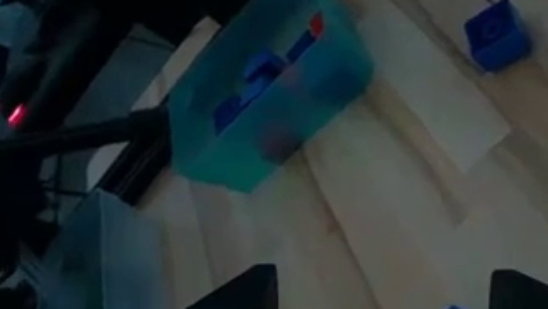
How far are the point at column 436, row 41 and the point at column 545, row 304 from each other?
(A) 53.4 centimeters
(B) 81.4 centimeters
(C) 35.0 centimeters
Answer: C
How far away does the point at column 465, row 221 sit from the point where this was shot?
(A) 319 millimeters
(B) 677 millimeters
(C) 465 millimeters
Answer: A
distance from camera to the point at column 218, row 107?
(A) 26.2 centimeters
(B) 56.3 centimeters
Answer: B
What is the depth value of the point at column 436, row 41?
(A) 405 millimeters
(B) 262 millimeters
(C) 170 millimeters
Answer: A
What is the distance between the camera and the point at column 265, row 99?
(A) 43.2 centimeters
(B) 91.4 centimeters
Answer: A
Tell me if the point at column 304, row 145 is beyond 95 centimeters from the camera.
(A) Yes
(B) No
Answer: B
